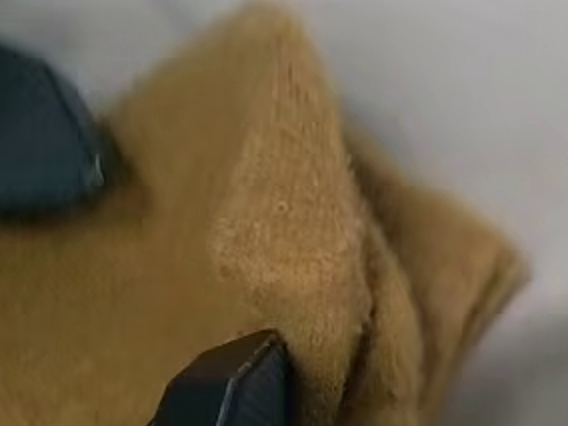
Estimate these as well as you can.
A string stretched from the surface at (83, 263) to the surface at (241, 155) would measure 3.2cm.
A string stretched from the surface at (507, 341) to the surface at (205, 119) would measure 6.0cm.
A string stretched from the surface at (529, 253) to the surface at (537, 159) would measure 2.4cm.
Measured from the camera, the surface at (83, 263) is 12.7cm away.
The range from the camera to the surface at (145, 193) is 12.9cm.
